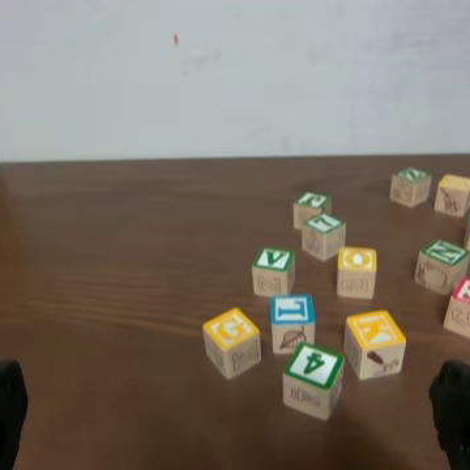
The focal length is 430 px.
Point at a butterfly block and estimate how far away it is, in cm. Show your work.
Location: (293, 307)
Opposite edges: (272, 325), (314, 322)
Apparent size = √((314 - 272)² + (325 - 322)²) = 42 px
Physical size ≈ 2.9 cm
Distance from the camera = focal length · physical size / apparent size = 430 · 2.9 / 42 = 29.7 cm
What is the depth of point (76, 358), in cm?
32.4
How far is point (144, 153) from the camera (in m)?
0.65
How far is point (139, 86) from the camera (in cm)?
60.0
